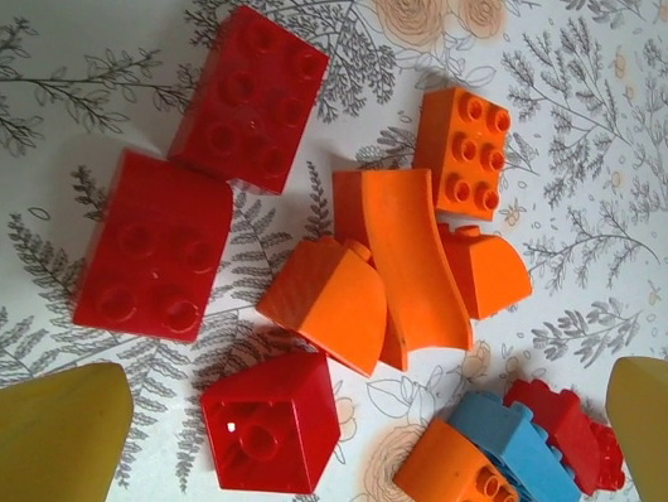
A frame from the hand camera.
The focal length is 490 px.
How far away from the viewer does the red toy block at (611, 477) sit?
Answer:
254 millimeters
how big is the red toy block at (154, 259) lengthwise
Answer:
46 millimeters
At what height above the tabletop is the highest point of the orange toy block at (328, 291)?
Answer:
32 millimeters
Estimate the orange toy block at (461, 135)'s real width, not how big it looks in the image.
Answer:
35 millimeters
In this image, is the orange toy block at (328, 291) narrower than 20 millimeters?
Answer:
no
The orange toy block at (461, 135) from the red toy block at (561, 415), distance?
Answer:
131 millimeters
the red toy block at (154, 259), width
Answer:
31 millimeters
